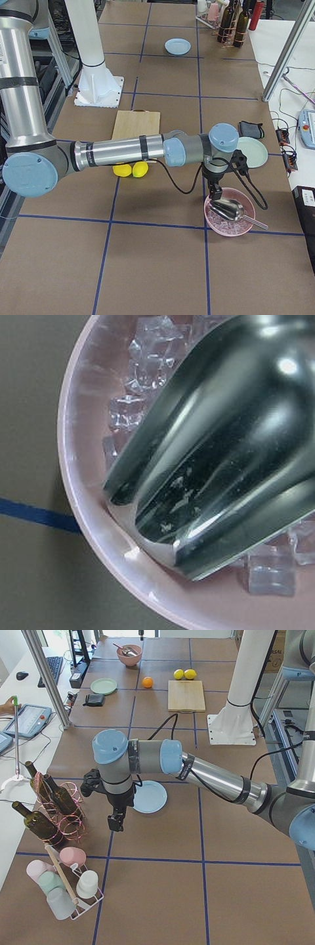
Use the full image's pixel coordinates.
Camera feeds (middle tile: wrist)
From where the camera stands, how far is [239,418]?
0.261m

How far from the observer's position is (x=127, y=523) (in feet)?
0.965

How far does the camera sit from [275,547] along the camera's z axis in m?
0.307

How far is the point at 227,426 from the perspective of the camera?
263 mm

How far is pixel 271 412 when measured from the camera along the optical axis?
0.257 meters

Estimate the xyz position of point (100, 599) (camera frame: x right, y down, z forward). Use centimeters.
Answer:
(-3.7, 8.1, 35.0)

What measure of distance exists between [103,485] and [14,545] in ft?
0.308

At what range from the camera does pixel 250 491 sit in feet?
0.898

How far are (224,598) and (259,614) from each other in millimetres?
19

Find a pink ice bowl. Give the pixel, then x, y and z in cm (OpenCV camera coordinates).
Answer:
(213, 609), at (2.7, 6.9, 28.2)

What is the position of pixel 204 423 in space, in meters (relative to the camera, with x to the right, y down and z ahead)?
(0.023, -0.024, 0.264)

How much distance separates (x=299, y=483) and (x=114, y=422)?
0.108 meters

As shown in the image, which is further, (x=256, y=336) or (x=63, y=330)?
(x=63, y=330)

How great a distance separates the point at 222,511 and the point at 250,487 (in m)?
0.019

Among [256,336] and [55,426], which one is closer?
[256,336]

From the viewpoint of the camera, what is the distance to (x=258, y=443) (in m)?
0.264

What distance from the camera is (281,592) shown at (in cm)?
30.3

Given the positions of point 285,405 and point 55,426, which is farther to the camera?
point 55,426
